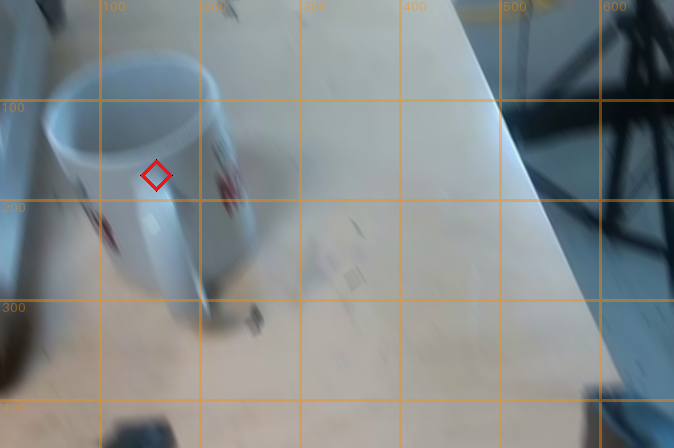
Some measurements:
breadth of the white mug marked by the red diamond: 78 mm
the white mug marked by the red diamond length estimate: 122 mm
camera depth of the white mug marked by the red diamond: 389 mm
